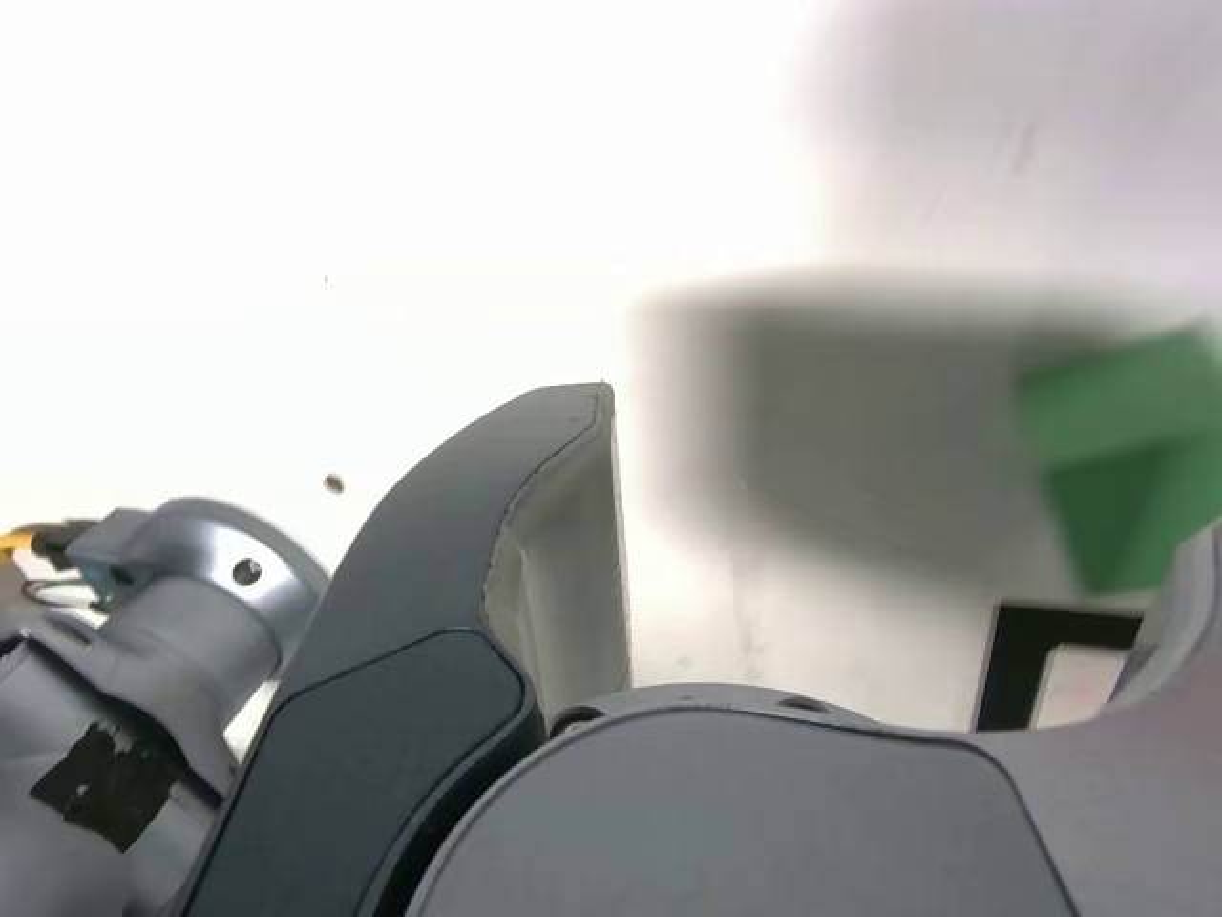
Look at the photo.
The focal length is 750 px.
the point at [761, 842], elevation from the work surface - 15.7 cm
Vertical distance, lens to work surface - 18.4 cm
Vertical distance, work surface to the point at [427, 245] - 0.0 cm
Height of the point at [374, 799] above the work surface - 15.9 cm
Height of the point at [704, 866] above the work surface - 15.9 cm
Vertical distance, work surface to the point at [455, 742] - 15.2 cm
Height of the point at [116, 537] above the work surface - 1.7 cm
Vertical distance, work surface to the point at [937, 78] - 0.0 cm
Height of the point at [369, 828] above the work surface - 16.1 cm
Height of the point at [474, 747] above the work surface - 15.2 cm
